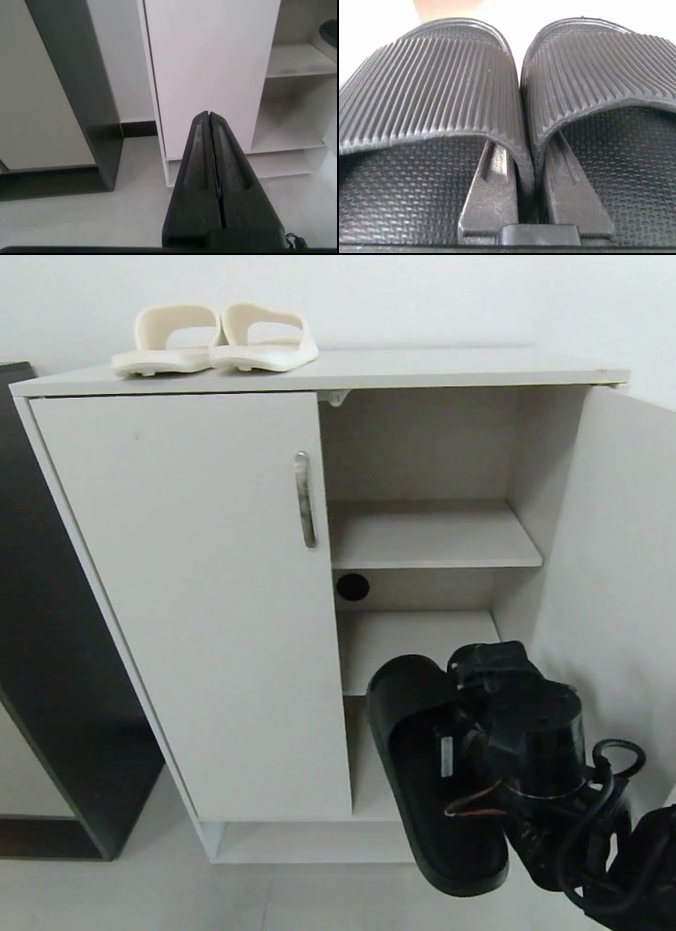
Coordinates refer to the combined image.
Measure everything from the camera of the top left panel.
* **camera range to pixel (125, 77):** 0.661 m
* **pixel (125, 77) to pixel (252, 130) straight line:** 0.380 m
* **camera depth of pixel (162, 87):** 0.423 m
